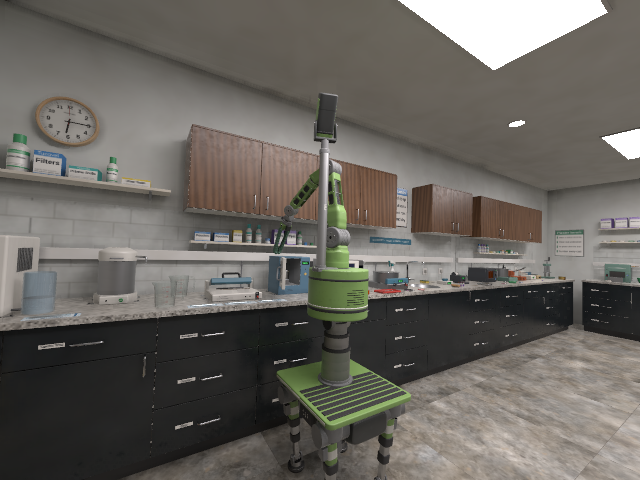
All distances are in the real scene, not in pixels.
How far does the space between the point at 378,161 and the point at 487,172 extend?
243.2 cm

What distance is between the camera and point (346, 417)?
1.194 metres

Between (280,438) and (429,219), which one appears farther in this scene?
(429,219)

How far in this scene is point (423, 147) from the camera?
11.893ft

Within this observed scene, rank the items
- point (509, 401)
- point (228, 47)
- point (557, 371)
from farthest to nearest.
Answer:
point (557, 371)
point (509, 401)
point (228, 47)

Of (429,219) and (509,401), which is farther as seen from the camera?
(429,219)

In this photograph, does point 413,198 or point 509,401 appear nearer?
point 509,401

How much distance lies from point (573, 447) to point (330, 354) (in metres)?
1.808

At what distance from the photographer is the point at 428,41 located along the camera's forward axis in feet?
5.958

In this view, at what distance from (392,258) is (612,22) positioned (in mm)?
2373

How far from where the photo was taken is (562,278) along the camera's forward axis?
4.651m

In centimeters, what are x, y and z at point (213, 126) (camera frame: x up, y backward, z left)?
(92.4, -222.7, 86.7)

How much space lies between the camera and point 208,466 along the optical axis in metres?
1.543

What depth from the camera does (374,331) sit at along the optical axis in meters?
2.315

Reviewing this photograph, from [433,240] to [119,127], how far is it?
3525mm

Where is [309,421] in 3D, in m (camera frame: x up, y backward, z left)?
(-0.904, -1.362, 0.052)

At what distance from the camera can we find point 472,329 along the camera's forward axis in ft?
10.168

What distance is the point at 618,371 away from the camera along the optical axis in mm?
3062

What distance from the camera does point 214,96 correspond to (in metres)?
2.235

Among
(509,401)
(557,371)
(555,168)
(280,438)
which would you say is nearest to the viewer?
(280,438)

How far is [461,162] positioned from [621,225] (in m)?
3.275

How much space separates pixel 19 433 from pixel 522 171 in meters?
6.041

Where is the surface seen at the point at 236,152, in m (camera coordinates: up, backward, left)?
(0.647, -2.021, 0.617)
